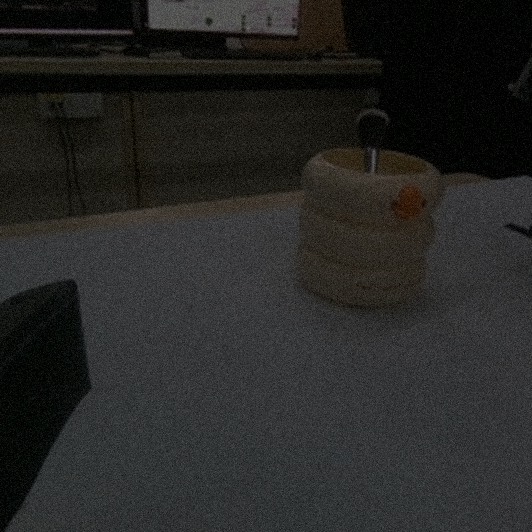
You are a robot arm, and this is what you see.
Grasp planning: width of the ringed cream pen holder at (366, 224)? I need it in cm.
My estimate is 9.4 cm.
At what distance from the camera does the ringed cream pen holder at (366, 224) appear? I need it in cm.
It's about 32.2 cm away.
